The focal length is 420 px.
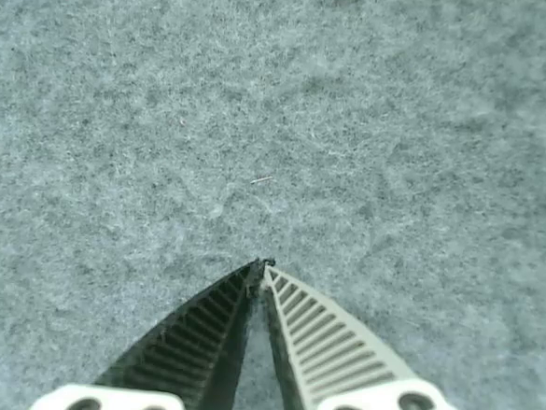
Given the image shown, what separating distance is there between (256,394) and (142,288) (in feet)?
0.170

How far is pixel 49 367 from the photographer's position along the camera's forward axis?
14.7 cm

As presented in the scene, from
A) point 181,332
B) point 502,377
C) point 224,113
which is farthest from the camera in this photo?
point 224,113

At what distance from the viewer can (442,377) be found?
0.125 metres

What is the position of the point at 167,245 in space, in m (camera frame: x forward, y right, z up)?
(0.144, -0.036, -0.014)

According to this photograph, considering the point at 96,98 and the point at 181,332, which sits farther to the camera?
the point at 96,98

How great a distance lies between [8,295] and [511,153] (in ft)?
0.579

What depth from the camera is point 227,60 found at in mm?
149

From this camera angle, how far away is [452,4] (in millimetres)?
138

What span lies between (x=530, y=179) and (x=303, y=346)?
0.088m

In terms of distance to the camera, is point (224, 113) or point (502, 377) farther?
point (224, 113)

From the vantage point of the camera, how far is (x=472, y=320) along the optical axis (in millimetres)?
126

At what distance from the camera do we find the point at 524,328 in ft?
0.405

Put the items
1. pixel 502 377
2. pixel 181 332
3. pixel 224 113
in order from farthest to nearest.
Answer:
pixel 224 113 → pixel 502 377 → pixel 181 332

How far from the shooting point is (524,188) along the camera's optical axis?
0.128 metres

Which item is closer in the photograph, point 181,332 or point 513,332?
point 181,332

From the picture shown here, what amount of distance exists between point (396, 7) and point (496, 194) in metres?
0.069

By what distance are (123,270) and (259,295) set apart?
5.3cm

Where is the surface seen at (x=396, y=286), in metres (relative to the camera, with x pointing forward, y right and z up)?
(0.131, 0.038, -0.025)

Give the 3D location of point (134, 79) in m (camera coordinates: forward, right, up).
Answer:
(0.154, -0.050, 0.046)

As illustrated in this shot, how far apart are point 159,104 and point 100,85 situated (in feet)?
0.082

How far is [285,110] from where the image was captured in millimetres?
143

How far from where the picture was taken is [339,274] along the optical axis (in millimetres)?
134
